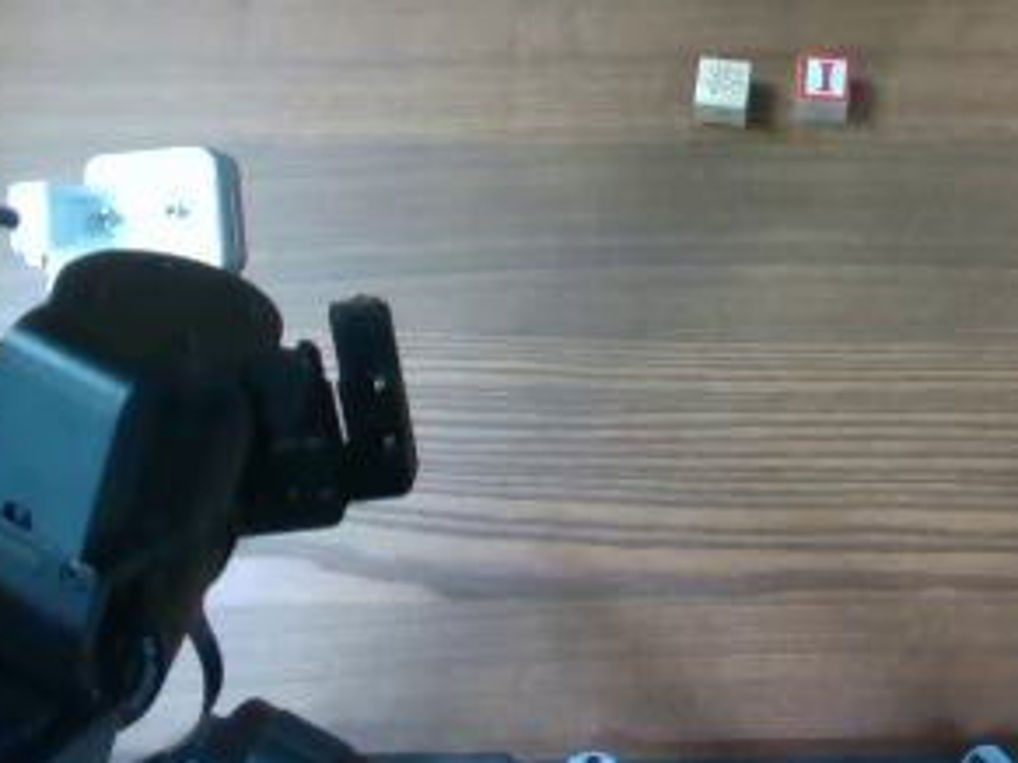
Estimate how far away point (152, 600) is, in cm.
42.1
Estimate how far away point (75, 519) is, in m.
0.38
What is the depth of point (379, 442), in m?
0.54
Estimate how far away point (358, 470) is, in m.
0.55
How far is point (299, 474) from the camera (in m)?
0.52
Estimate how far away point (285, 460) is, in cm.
52.1
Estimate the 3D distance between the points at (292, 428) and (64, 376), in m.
0.15
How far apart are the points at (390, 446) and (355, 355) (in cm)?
3.4
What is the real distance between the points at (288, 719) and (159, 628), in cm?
32.3
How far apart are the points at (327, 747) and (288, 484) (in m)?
0.24
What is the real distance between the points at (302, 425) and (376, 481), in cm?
4.3
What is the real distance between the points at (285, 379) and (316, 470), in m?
0.03
